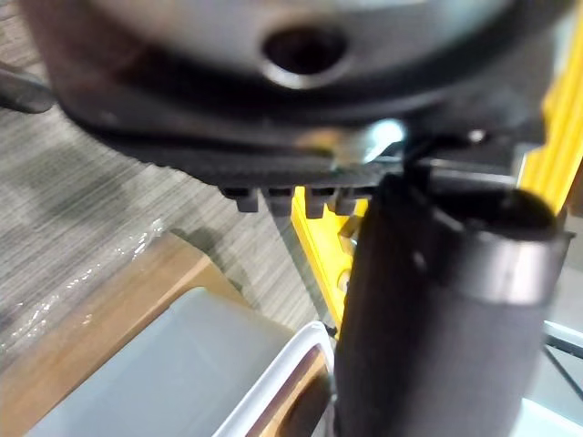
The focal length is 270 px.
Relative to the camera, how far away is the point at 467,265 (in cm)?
4.5

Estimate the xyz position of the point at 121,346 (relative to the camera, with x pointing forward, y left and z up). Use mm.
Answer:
(568, 383, -218)

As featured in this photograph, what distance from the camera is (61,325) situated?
643 millimetres

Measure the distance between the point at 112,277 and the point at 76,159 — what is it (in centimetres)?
29.1

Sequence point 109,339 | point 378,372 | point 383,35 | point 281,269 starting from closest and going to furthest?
point 383,35 → point 378,372 → point 109,339 → point 281,269

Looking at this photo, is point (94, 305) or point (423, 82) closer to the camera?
point (423, 82)

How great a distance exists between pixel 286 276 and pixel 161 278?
2.161 ft

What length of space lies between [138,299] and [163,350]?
17.9 cm

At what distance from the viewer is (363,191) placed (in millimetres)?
96

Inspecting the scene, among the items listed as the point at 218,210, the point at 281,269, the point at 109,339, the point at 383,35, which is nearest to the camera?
the point at 383,35

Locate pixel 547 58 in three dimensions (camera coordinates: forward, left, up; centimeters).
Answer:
(4.2, -3.6, 2.8)

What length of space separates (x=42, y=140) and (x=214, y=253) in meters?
0.506

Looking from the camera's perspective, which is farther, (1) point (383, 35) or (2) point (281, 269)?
(2) point (281, 269)

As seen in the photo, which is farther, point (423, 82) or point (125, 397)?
point (125, 397)

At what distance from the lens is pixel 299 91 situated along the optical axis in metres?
0.044

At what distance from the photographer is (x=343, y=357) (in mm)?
72

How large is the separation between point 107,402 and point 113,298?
266 mm

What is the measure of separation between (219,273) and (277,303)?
61.7 centimetres

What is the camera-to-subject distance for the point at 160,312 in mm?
606

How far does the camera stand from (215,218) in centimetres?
89.0

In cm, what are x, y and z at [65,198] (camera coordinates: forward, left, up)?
(59.1, 52.6, 8.9)

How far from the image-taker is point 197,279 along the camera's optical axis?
64.9cm

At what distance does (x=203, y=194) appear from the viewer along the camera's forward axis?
2.734ft
